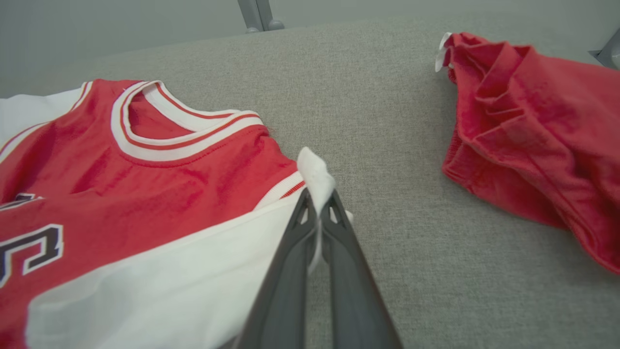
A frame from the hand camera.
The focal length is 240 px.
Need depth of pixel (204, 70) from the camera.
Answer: Close to 25.3 cm.
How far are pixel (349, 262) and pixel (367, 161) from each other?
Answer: About 10.5 cm, straight-line.
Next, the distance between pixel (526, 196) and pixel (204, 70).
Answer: Around 28.7 cm.
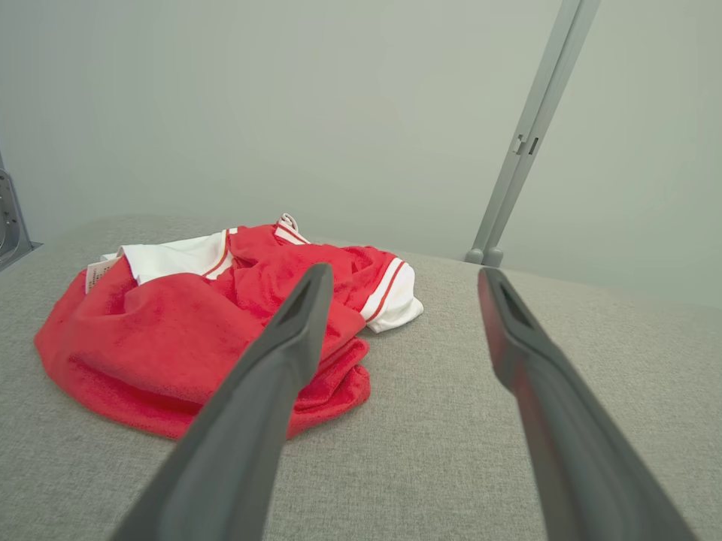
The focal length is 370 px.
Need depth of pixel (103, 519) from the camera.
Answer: Close to 19.2 cm.
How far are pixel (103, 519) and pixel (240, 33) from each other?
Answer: About 64.4 cm, straight-line.
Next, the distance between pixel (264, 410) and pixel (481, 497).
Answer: Around 21.6 cm.
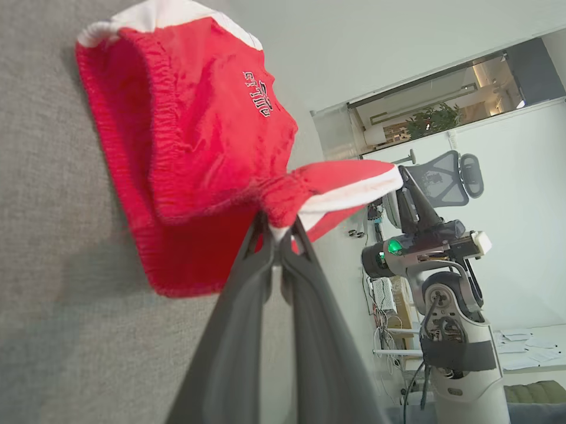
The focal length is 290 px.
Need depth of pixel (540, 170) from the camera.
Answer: Close to 310.8 cm.
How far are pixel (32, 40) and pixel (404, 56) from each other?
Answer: About 112.6 cm, straight-line.
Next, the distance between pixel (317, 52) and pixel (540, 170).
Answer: Around 345.1 cm.
